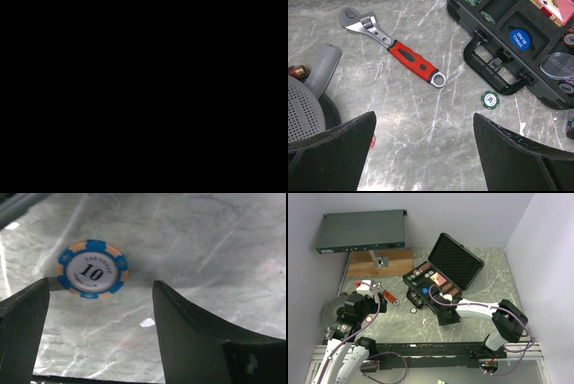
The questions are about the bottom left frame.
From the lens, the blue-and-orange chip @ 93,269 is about 15 cm away.
